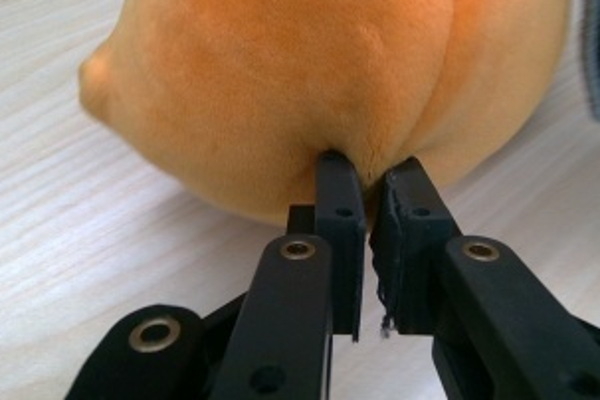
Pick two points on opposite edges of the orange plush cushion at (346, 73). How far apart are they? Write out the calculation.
Physical size ≈ 14.5 cm
Edges: (82, 73), (551, 73)
Apparent size = 551 - 82 = 469 px
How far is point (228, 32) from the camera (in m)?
0.110
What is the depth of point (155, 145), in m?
0.114
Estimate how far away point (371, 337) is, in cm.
15.5
